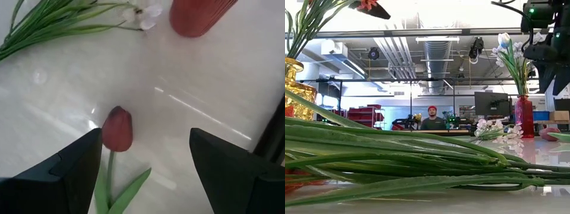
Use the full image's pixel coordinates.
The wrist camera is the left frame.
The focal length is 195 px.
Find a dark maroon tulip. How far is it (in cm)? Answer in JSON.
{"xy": [117, 129], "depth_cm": 19.7}
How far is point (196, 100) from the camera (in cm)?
21.9
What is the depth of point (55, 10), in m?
0.213
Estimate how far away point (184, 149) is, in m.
0.220
